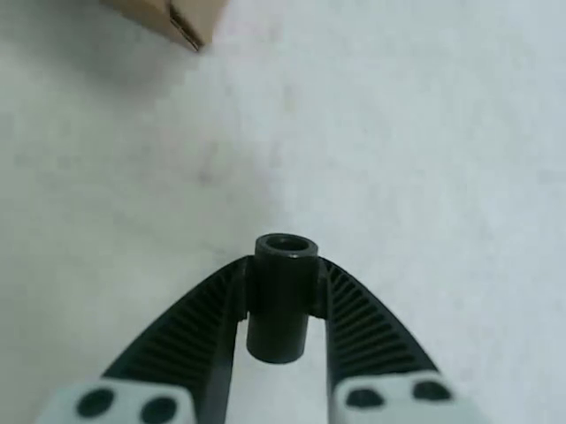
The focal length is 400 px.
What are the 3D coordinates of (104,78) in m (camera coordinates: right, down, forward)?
(-0.068, -0.049, 0.145)

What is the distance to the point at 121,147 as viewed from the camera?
14.8 centimetres

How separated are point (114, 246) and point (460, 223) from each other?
0.13 metres

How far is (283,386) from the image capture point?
158 mm

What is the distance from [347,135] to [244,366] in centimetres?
9.7

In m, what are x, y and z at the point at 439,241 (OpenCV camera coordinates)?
(0.055, 0.011, 0.149)

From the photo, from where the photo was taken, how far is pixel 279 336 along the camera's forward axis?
122 millimetres

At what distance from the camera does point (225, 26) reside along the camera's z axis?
0.14 metres

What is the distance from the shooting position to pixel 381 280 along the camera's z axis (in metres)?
0.15

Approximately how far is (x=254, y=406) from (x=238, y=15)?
0.15 meters

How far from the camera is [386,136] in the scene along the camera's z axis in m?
0.14

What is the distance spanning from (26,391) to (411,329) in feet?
0.51

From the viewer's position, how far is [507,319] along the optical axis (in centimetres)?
15.2

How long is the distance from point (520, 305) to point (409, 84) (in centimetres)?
9.3

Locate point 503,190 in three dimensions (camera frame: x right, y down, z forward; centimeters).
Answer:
(7.7, -0.8, 14.6)

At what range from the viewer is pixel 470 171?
0.14 meters

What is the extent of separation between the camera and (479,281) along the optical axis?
15.1cm

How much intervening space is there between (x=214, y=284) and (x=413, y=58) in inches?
4.04
